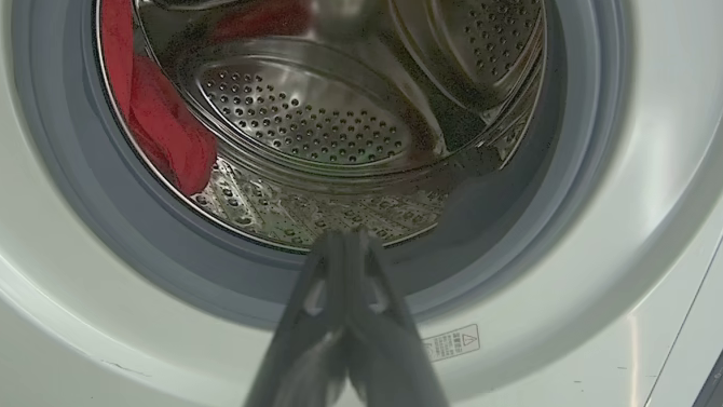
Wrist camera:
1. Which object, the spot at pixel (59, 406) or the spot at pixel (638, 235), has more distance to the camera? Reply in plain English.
Of the spot at pixel (59, 406) and the spot at pixel (638, 235), the more distant from the viewpoint is the spot at pixel (59, 406).
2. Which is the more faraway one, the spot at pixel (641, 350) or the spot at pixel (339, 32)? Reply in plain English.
For the spot at pixel (641, 350) versus the spot at pixel (339, 32), the deeper object is the spot at pixel (339, 32).
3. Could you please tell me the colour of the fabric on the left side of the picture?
The fabric is red.
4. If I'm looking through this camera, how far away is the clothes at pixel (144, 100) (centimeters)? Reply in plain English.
The range from the camera to the clothes at pixel (144, 100) is 47.2 cm.
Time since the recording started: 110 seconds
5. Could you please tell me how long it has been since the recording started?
It has been 110 seconds since the recording started.
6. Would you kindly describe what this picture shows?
A grey gripper points towards the open drum of a white front-loading washing machine, with a red cloth on the left side of the opening.
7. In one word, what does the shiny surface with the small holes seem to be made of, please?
Metal
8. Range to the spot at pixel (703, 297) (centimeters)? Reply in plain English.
Along the camera's viewing axis, the spot at pixel (703, 297) is 35.4 cm out.
